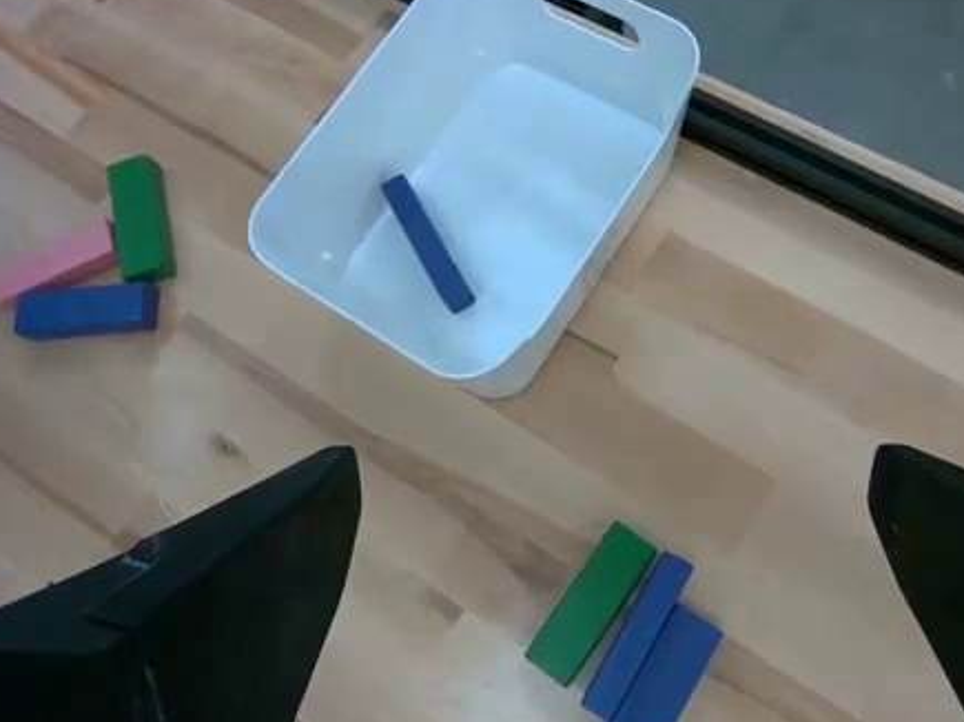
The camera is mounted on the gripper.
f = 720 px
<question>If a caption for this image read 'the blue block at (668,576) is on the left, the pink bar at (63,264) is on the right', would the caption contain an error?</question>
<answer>yes</answer>
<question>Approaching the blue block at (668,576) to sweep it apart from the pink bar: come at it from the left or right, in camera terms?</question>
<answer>left</answer>
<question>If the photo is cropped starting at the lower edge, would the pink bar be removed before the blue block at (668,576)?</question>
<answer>no</answer>
